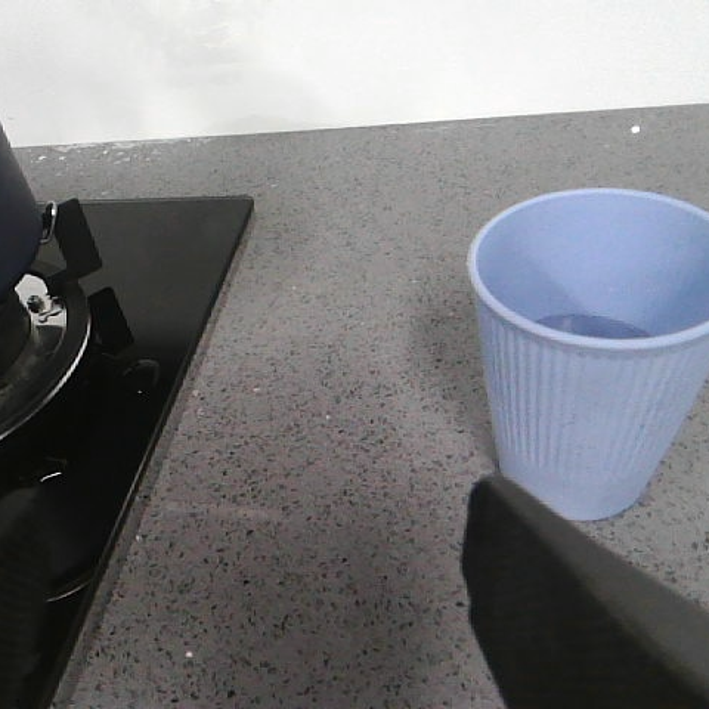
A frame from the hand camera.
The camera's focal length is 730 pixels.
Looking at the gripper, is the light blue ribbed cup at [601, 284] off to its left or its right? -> right
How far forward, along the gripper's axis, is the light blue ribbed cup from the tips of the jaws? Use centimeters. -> approx. 17.0 centimetres
